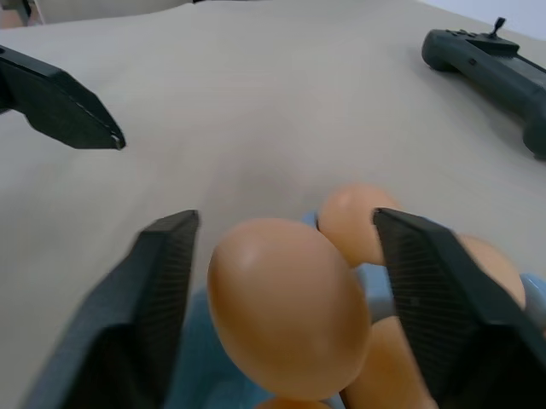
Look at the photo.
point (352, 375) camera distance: 8.9 cm
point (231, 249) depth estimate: 9.7 cm
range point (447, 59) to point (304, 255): 39.2 cm
